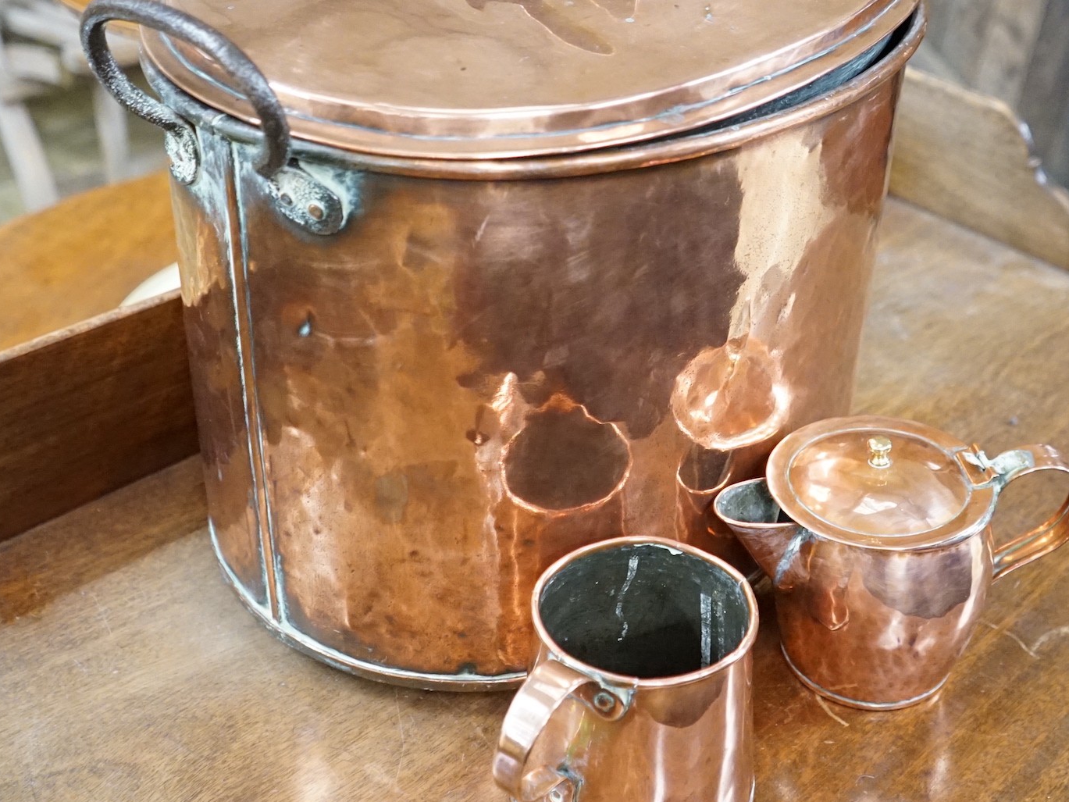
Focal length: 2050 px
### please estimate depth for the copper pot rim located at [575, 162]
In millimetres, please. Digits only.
897

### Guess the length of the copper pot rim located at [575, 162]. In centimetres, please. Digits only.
32.6

